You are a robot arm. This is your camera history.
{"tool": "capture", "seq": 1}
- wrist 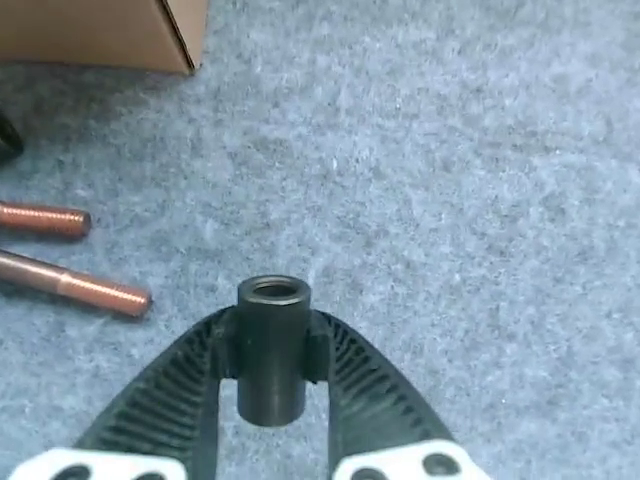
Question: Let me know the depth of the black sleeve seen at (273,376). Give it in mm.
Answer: Close to 117 mm.

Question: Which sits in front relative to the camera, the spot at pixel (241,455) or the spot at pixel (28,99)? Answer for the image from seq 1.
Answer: The spot at pixel (241,455) is in front.

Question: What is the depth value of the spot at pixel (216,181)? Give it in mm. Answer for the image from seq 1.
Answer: I'd estimate 175 mm.

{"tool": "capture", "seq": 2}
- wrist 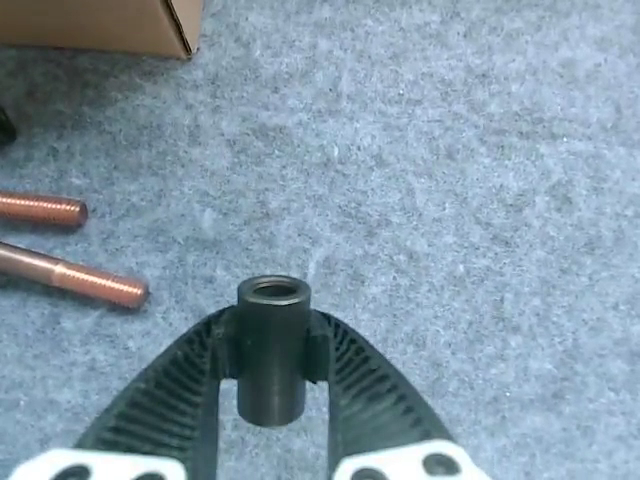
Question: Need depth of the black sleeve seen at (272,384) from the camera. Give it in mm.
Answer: It's 118 mm away.

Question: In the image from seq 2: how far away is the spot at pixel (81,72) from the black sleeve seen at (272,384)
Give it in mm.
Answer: That's roughly 147 mm.

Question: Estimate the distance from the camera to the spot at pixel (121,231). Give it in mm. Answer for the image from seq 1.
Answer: Looks like 172 mm.

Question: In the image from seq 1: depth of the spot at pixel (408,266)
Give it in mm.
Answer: It's about 169 mm away.

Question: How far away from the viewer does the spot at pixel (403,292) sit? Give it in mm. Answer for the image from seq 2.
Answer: The depth is 163 mm.

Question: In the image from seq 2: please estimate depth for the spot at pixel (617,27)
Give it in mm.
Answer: 178 mm, roughly.

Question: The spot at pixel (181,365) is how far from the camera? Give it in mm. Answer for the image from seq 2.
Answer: I'd estimate 103 mm.

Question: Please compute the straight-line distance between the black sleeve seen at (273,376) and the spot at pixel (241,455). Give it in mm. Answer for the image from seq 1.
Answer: Around 58 mm, point to point.

